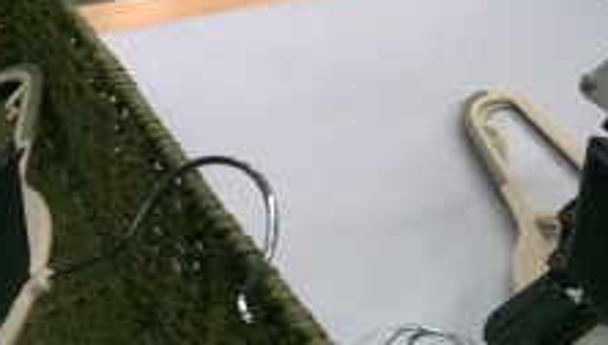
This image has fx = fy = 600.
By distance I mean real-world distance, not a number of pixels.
how far between point (335, 280) and point (335, 220)
Answer: 44 millimeters
please estimate depth for point (560, 283)
Answer: 271 millimeters
Let me know the depth of point (256, 121).
Answer: 405 millimeters
i need the depth for point (335, 280)
Answer: 313 millimeters
Taking depth into account, what's the distance between point (256, 121) and point (190, 294)?
Answer: 206 millimeters
So how far away from us is point (190, 294) in this picture?
Answer: 215 millimeters
